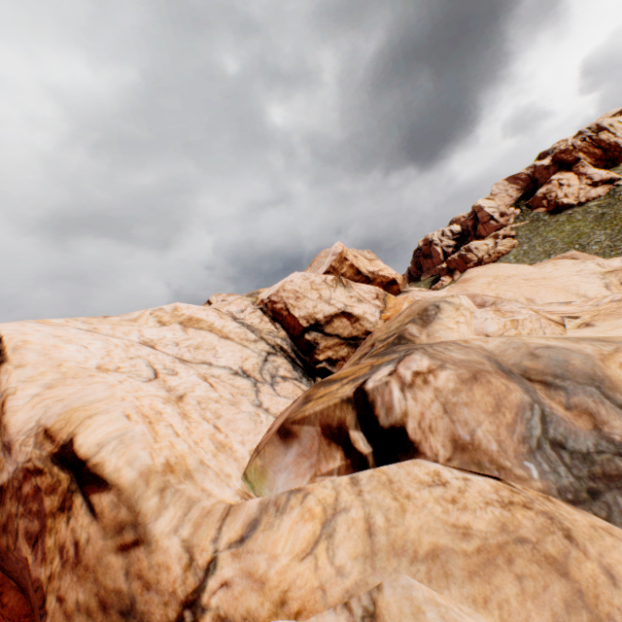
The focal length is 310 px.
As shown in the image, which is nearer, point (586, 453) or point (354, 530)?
point (354, 530)

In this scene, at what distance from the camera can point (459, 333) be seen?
11.7 m

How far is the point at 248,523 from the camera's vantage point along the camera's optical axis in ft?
18.8

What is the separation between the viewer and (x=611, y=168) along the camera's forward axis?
6438 centimetres

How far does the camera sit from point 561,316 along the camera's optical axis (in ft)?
47.6

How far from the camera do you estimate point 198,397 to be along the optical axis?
467 inches

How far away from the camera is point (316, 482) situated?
7176 mm

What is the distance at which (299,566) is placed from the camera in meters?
5.14

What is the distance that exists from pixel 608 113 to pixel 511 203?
26173 millimetres

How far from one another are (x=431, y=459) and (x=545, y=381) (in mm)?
4129

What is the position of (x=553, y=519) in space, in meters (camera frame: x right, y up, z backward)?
(4.39, -3.78, -5.64)

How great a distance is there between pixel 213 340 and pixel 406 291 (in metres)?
16.3

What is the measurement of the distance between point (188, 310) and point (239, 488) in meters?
12.0

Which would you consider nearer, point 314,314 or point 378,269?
point 314,314

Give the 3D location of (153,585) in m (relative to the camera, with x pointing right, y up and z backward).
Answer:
(-2.72, -4.72, -5.35)

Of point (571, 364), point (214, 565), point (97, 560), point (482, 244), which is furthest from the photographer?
point (482, 244)

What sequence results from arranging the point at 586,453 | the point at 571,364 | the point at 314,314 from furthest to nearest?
the point at 314,314, the point at 571,364, the point at 586,453

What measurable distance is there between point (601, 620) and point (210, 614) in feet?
19.8

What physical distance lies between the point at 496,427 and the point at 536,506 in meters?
1.64

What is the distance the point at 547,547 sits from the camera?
528 centimetres

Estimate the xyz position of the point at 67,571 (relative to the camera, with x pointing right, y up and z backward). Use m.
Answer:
(-4.78, -5.12, -6.11)

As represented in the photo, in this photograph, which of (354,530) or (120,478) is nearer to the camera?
(354,530)

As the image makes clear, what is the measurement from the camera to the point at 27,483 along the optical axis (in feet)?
22.9
